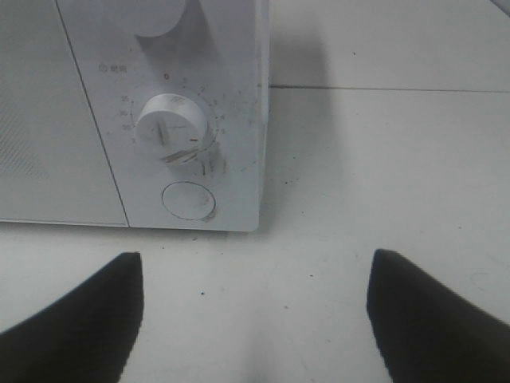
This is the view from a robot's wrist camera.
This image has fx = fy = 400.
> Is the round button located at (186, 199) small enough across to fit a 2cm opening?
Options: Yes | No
No
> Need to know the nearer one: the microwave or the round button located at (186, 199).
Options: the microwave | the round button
the microwave
